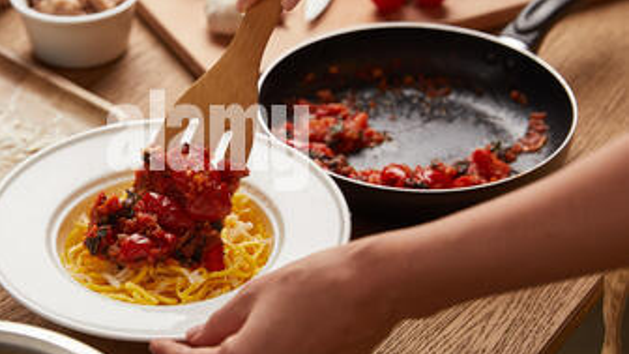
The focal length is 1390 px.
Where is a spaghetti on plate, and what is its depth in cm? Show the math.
Location: (171, 270)
Edge pixels: (77, 280), (270, 248)
Size in pixels = √((270 − 77)² + (280 − 248)²) = 196 px
Real size ≈ 13.3 cm
Distance from the camera = focal length × real size / size in pixels = 1390 × 13.3 / 196 = 94.3 cm
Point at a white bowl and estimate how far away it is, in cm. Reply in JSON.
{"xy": [105, 165], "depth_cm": 102.0}
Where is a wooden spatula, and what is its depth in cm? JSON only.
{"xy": [233, 79], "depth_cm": 99.5}
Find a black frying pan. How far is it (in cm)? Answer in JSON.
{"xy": [455, 111], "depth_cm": 114.8}
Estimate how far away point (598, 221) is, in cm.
76.0
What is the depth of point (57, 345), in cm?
78.8
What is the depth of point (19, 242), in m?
0.939
